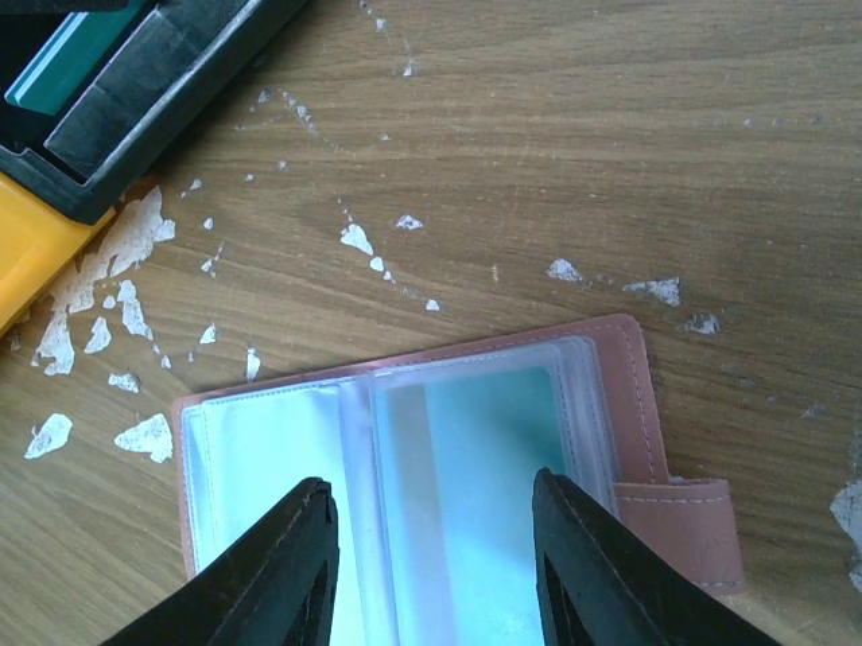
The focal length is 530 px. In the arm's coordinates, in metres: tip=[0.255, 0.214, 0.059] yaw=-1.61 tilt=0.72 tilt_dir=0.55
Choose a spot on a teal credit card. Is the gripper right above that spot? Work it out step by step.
Teal credit card: pixel (76, 47)
Where the gripper would land: (496, 478)
Offset right in the picture ≈ -0.112 m
Offset up in the picture ≈ 0.123 m
Picture right, in the arm's axes = (cos(yaw), sin(yaw)) = (cos(-1.61), sin(-1.61)) = (-0.039, -0.999)
Picture up, in the arm's axes = (-sin(yaw), cos(yaw)) = (0.999, -0.039)
Move = offset right × picture right + offset up × picture up = -0.112 × (-0.039, -0.999) + 0.123 × (0.999, -0.039) = (0.127, 0.107) m
Target = tip + move = (0.255, 0.214) + (0.127, 0.107) = (0.382, 0.321) m
Length of the move = √(0.127² + 0.107²) = 0.166 m
Lined up (within 0.02 m)? 0.166 ≥ 0.02, so no
